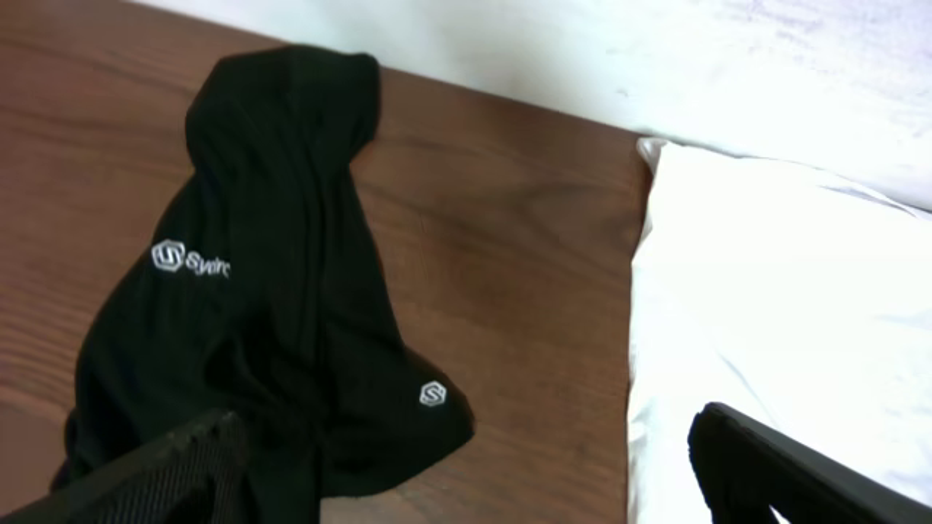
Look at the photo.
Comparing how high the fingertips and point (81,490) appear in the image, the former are higher.
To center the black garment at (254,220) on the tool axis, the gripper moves 6.4 inches left and 2.2 inches down.
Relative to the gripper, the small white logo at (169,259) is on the left.
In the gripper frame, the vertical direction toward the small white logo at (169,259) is down.
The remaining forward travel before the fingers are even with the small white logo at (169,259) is 9.5 inches.
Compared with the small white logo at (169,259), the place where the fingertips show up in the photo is lower.
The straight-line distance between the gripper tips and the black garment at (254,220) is 12.4 inches.
